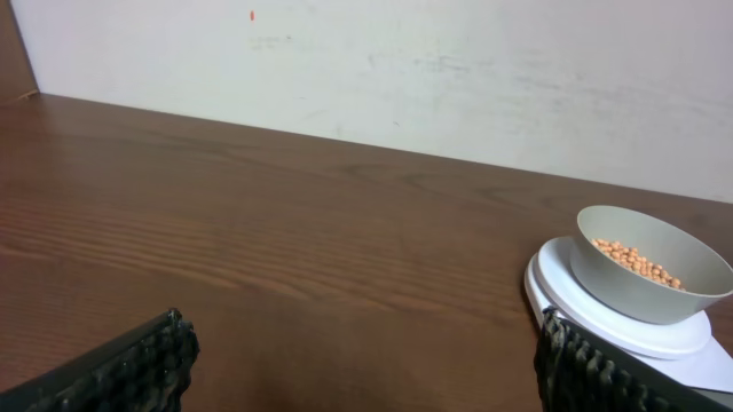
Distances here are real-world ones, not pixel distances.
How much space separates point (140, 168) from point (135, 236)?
0.137 m

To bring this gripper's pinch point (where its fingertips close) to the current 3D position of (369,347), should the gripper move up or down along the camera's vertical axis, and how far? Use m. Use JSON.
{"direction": "down", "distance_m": 0.072}

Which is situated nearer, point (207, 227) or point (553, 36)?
point (207, 227)

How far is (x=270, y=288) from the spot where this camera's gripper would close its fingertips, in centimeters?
23.7

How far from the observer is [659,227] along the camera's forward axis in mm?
344

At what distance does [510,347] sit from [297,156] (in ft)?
1.213

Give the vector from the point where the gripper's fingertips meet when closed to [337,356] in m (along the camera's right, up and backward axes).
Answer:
(-0.023, -0.075, -0.174)

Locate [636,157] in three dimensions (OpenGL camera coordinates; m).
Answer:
(0.439, 0.081, -0.608)

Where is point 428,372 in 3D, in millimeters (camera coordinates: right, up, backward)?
(43, -121, -269)

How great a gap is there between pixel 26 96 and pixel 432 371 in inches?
28.18

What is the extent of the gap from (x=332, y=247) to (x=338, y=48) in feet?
1.038

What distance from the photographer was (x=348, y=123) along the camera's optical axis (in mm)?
598

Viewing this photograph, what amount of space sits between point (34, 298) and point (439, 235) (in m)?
0.358

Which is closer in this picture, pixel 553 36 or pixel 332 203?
pixel 332 203

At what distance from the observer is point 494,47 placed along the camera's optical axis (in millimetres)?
527

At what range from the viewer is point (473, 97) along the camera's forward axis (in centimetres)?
56.6

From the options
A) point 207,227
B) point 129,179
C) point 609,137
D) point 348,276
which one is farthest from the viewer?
point 609,137

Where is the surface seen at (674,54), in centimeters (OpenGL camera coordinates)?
(43.2, 21.7, -52.3)

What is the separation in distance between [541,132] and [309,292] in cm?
46.6

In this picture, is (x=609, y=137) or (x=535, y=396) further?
(x=609, y=137)

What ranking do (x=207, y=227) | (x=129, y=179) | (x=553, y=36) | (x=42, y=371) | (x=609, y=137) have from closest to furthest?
(x=42, y=371) < (x=207, y=227) < (x=129, y=179) < (x=553, y=36) < (x=609, y=137)

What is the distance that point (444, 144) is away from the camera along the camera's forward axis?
609 mm

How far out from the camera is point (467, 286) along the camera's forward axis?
35.3 centimetres

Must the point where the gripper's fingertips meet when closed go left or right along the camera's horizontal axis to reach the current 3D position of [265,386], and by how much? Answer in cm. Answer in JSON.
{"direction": "left", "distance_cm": 6.8}

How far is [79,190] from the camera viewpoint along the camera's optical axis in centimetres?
39.1

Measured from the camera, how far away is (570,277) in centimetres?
32.4

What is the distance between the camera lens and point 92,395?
0.065 metres
